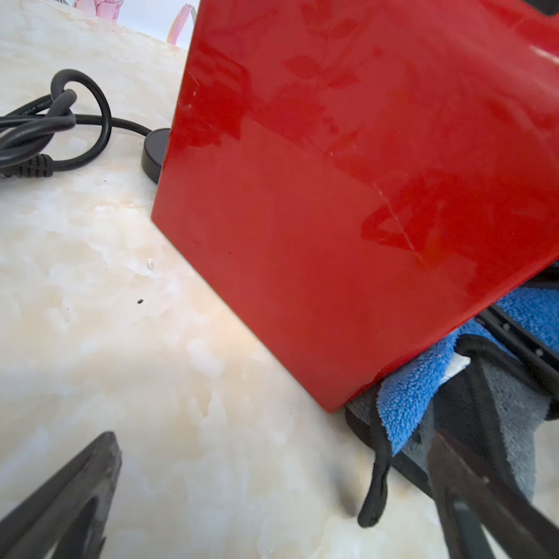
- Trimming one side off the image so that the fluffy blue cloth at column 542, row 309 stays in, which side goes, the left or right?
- left
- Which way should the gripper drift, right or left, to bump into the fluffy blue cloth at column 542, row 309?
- right
